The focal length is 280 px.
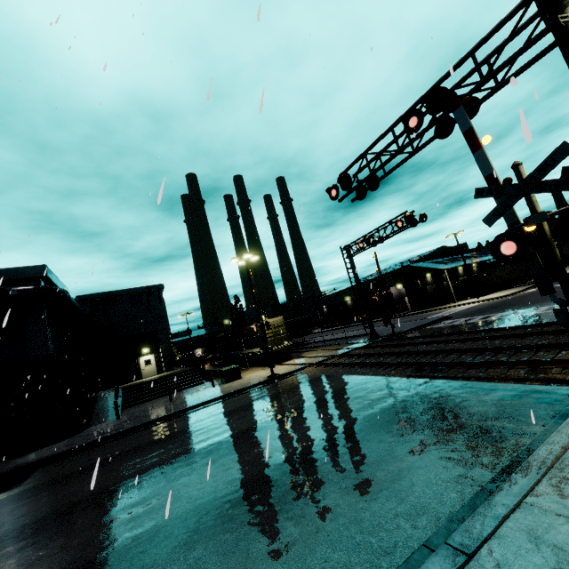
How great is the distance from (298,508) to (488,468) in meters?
3.47

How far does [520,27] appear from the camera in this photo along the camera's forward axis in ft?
23.4

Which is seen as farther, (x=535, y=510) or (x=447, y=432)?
(x=447, y=432)

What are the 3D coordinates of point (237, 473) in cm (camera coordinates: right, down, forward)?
(-119, 483, 727)

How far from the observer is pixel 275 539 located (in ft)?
15.2

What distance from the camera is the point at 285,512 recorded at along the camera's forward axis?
206 inches

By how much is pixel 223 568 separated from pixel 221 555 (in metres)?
0.31

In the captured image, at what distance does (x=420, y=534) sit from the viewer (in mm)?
4000

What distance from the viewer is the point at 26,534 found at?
275 inches

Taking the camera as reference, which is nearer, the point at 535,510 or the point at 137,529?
the point at 535,510

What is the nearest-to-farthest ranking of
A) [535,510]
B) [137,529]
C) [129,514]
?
[535,510] < [137,529] < [129,514]

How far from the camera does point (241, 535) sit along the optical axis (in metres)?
4.94

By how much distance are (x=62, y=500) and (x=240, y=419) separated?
6.03 m

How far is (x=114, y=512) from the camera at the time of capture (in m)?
6.93

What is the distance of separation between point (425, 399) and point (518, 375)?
2847 mm

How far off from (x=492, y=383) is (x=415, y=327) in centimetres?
1825

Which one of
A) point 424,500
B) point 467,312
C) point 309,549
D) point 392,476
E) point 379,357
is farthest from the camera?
point 467,312

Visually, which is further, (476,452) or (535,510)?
(476,452)

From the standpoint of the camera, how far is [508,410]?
6871 millimetres

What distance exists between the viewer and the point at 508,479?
420 cm

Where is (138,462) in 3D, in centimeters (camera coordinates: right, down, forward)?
(-516, 629, 1005)

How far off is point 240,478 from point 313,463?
184 cm

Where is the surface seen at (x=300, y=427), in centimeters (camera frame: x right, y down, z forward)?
(54, 469, 935)
